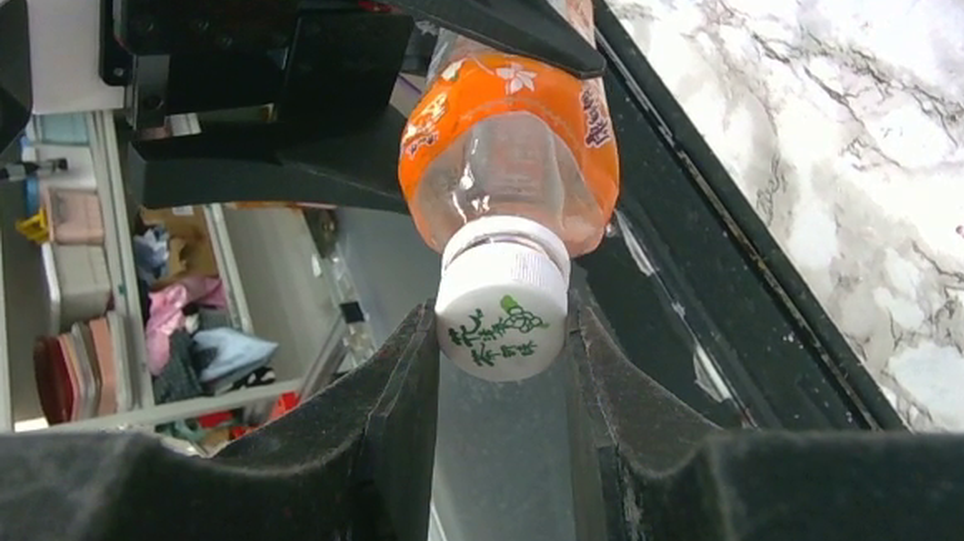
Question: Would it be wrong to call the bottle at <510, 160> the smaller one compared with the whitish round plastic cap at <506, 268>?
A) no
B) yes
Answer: B) yes

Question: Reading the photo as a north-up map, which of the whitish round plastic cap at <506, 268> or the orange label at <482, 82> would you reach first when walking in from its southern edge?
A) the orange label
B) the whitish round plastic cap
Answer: B) the whitish round plastic cap

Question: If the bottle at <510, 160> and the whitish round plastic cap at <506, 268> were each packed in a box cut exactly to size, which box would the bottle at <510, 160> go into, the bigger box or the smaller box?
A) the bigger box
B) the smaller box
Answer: A) the bigger box

